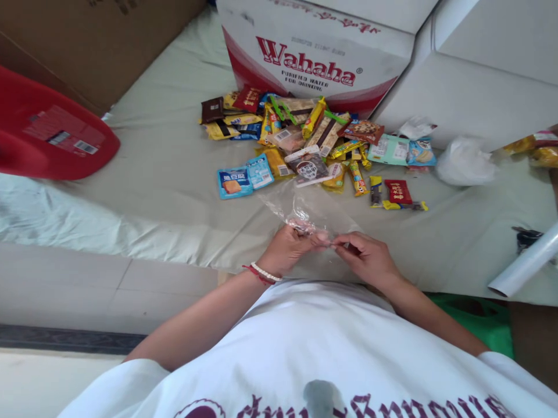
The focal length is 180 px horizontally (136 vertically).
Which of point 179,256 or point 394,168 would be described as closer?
point 179,256

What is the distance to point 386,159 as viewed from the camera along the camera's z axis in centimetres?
40.1

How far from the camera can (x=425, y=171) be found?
0.429 m

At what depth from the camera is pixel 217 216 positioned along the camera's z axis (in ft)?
1.295

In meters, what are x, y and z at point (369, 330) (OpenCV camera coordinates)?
(0.108, 0.191, 0.204)

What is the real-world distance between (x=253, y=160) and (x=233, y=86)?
0.289 metres

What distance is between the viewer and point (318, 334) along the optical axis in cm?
19.7

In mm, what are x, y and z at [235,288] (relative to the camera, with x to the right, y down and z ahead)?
(-61, 151, 277)

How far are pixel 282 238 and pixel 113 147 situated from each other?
41.9 centimetres

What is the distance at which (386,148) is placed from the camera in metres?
0.395

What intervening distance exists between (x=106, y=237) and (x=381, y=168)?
0.608 m

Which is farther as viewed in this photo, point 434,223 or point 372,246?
point 434,223

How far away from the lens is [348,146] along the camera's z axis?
1.286ft

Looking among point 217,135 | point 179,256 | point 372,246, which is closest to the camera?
point 372,246

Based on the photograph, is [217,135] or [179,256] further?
[217,135]

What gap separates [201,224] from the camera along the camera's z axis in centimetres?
38.9

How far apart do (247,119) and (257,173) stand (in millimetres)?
163

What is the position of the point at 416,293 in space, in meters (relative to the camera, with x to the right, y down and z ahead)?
(0.208, 0.169, 0.250)

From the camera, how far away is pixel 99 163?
0.419 m

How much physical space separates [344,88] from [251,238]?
456 millimetres

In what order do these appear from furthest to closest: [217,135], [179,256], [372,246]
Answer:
[217,135] > [179,256] > [372,246]

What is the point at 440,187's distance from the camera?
41.3 centimetres

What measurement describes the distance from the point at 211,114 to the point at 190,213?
0.946 feet
